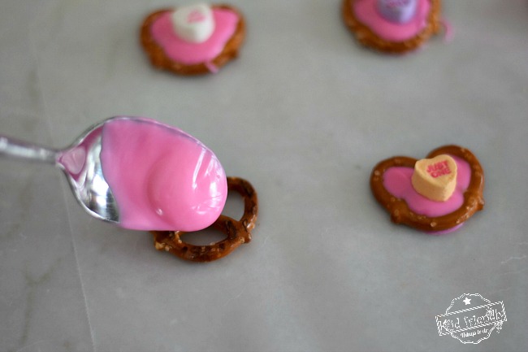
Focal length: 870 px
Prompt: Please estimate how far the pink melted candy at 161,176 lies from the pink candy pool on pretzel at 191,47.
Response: Just about 3.5 inches.

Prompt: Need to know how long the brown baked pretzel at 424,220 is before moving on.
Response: 1.6 inches.

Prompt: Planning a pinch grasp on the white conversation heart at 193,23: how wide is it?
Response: 0.7 inches or so.

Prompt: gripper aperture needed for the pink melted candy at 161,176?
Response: My estimate is 1.5 inches.

